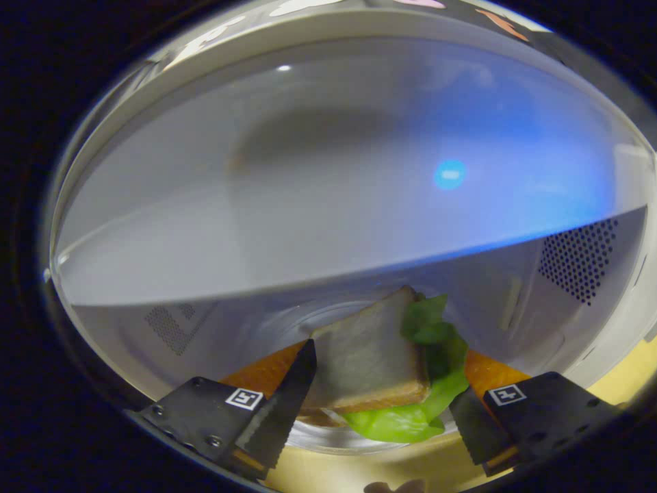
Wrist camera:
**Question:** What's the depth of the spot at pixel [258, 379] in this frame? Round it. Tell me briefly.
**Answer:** Roughly 9cm.

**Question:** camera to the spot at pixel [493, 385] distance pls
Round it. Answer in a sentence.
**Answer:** It's about 6cm away.

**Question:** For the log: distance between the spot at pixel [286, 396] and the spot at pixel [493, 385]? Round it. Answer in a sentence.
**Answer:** I get 10cm.

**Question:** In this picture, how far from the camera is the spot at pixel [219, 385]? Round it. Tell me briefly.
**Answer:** Close to 8cm.

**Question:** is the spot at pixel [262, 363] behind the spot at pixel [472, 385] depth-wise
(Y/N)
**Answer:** Y

